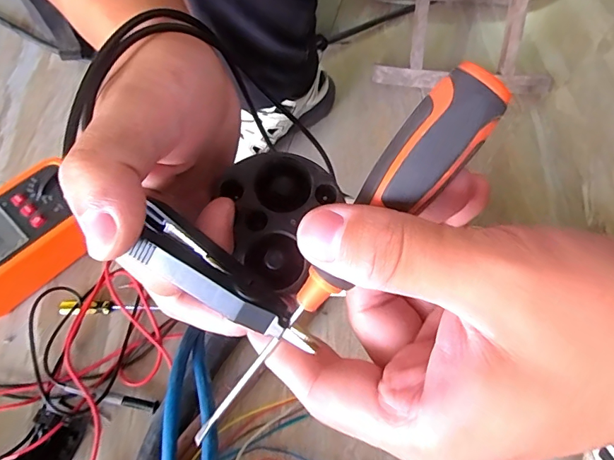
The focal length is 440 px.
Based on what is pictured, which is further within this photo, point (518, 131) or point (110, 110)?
point (518, 131)

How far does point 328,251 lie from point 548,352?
2.43 inches

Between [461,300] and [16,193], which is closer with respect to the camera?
[461,300]

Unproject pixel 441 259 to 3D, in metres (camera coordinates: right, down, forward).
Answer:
(0.035, 0.008, 0.112)

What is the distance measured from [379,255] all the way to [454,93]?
0.05 meters

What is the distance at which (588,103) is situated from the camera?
63.1 cm

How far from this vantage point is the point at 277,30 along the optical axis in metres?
0.40

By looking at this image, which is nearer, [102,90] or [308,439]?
[102,90]

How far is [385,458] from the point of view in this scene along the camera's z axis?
0.44m

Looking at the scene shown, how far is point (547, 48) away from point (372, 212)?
75.2 centimetres

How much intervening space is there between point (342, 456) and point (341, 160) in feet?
1.17

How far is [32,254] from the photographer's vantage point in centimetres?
50.3

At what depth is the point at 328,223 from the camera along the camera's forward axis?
0.13m

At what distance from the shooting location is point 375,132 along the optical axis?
2.054 feet

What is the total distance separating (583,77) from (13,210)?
0.81m

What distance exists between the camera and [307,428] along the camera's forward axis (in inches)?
17.96

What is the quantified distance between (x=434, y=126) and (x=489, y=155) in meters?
0.53

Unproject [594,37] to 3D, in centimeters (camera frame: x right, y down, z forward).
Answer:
(50.6, -33.8, 70.2)

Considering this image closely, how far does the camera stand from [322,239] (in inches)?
5.02

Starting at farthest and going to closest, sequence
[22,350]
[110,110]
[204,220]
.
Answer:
[22,350] → [204,220] → [110,110]

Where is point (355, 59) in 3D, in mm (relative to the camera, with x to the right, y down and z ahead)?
(80, -278, 692)

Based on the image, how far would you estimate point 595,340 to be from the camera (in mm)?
99

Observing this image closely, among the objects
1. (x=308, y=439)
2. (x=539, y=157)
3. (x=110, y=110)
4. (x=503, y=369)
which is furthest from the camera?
(x=539, y=157)
